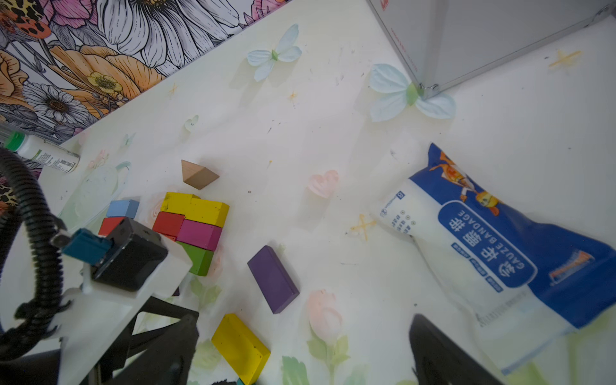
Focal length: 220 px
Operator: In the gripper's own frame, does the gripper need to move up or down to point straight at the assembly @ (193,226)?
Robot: down
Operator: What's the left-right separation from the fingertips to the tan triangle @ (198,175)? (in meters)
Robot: left by 0.150
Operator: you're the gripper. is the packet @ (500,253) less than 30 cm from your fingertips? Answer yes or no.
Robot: Yes.
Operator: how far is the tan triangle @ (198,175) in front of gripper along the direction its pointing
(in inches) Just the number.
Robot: 8.8
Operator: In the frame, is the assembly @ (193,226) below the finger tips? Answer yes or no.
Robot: No.
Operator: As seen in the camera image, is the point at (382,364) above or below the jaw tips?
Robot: Below.
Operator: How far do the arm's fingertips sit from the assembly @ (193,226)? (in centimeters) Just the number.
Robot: 23.9
